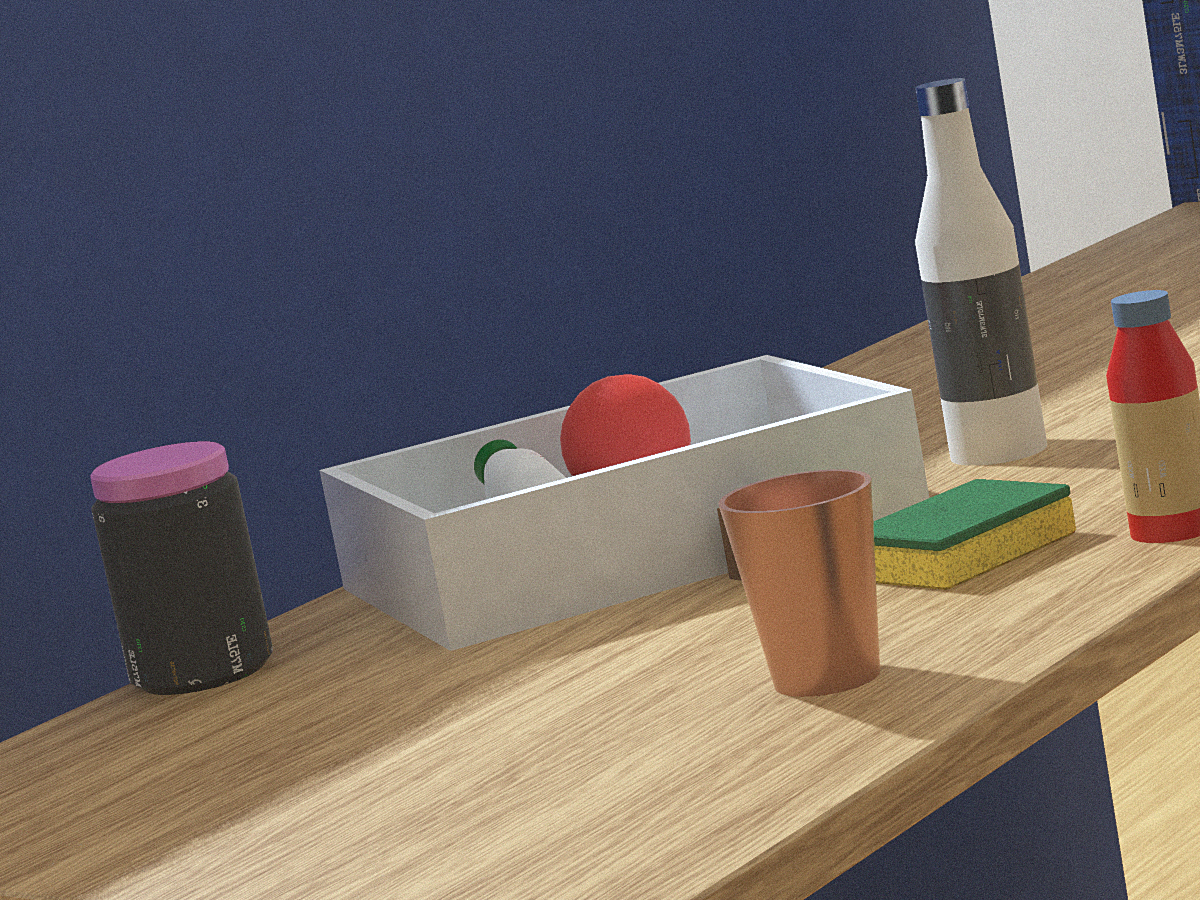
Operator: Which of point [370, 385] and the bottle seen at [973, 294] is at the greater distance from the camera?
Robot: Point [370, 385]
Operator: Need the farther of point [733, 347] and point [1157, 500] from the camera.
Robot: Point [733, 347]
Operator: Estimate, in the real 3D scene, the distance from point [495, 419] to the jar seen at [180, 568].
Robot: 0.60 meters
Operator: Find the distance between the jar seen at [180, 568] and the camera.
Robot: 1.72 meters
